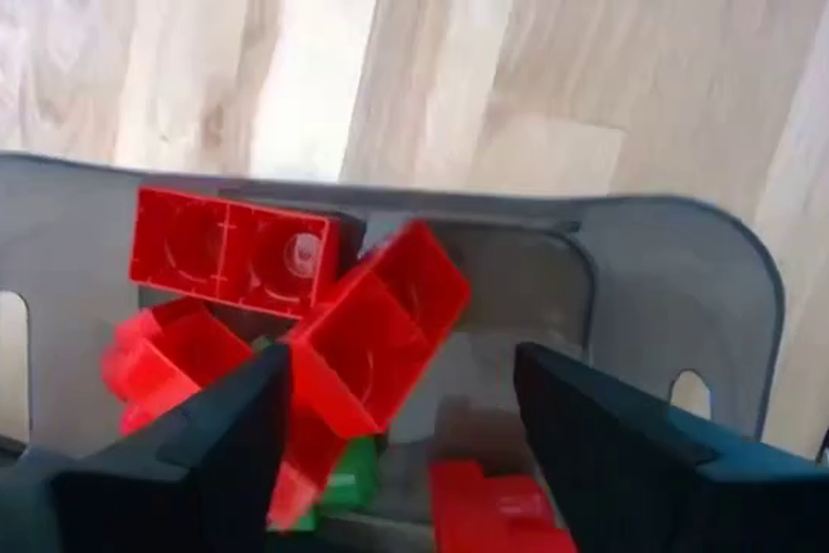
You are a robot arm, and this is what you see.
Question: What is the up/down distance the TCP must travel in the tool frame to align with the grey bin located at (42,200)? (Unit: m)
Answer: up 0.026 m

Question: tool tip to the tilted red block located at (372,338), distance please
(Unit: m)
Answer: 0.024 m

Question: gripper pushed 0.09 m where it points... still short of the grey bin located at (42,200)? (yes/no)
Answer: no

Question: Is the grey bin located at (42,200) left or right of the robot hand?
Answer: left

